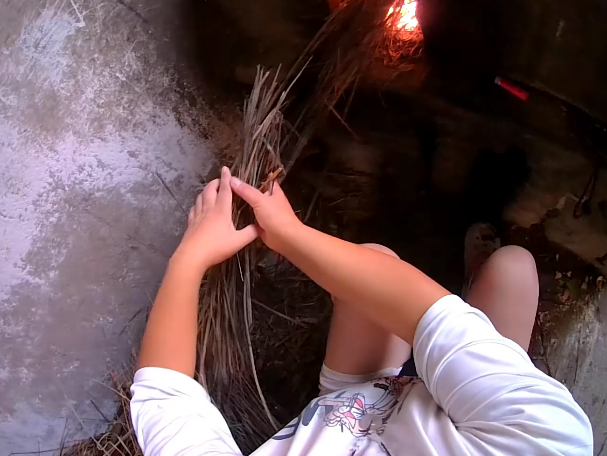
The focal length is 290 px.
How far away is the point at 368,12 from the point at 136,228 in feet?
2.60

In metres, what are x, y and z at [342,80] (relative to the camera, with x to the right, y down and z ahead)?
(0.088, -0.305, 0.536)

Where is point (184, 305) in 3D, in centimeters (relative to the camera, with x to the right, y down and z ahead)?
(-14.7, 9.9, 32.6)

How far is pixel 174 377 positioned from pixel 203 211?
0.23 m

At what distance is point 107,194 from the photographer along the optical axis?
554 millimetres

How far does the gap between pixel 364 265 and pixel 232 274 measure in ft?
0.66

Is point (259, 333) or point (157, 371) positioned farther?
point (259, 333)

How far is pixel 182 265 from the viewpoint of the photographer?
32.1 cm

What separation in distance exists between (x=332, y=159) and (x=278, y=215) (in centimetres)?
58.1

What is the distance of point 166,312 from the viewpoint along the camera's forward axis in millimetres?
316

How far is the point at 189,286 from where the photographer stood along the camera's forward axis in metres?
0.33

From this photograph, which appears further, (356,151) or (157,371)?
(356,151)

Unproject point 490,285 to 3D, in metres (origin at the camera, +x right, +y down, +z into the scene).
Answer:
(0.262, 0.081, 0.330)

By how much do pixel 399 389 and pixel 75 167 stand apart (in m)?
0.72

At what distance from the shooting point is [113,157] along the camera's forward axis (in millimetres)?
531

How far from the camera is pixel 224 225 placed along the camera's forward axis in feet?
1.20

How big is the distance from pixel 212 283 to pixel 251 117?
10.28 inches

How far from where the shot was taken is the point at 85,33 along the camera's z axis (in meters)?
0.34

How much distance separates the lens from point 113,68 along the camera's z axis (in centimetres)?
43.6

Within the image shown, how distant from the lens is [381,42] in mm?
544

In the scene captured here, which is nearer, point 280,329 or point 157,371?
point 157,371
